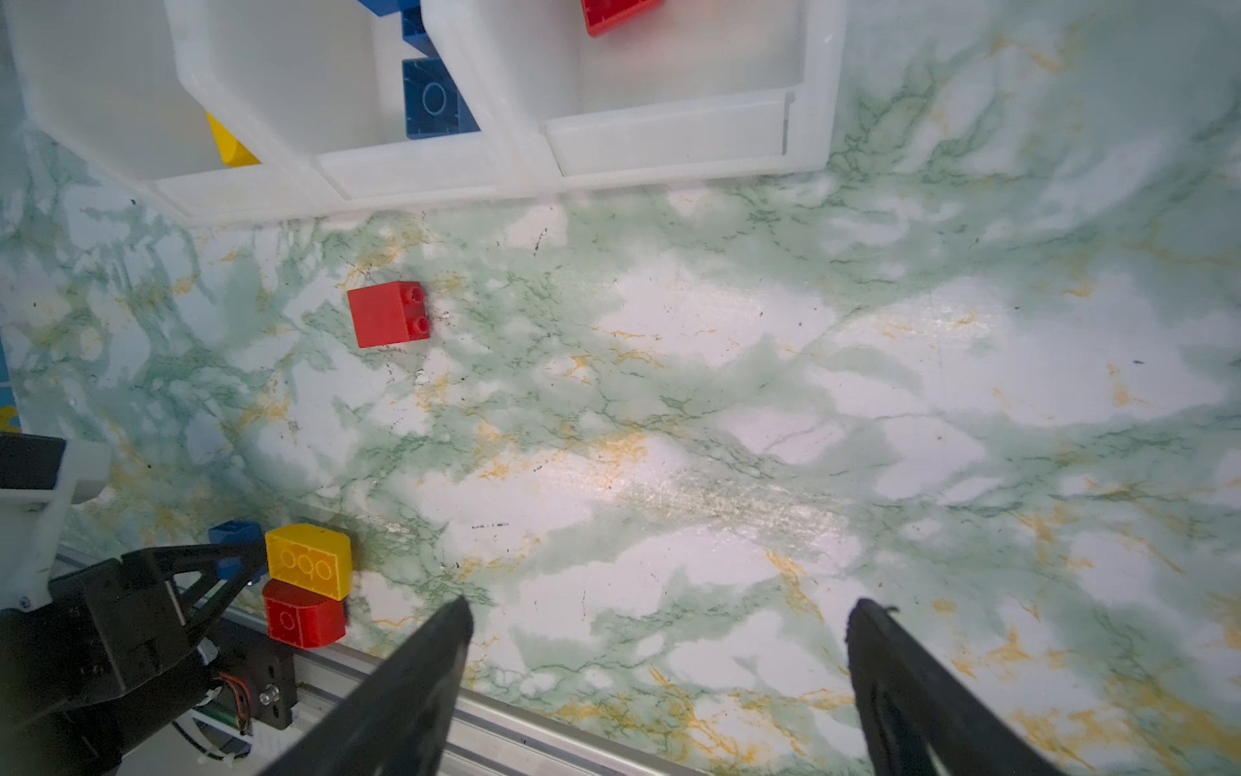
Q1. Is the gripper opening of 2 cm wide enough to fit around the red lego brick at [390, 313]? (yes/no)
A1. No.

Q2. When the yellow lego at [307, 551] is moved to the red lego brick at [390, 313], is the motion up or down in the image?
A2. Up.

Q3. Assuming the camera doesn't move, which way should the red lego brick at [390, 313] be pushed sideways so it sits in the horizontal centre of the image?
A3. Right.

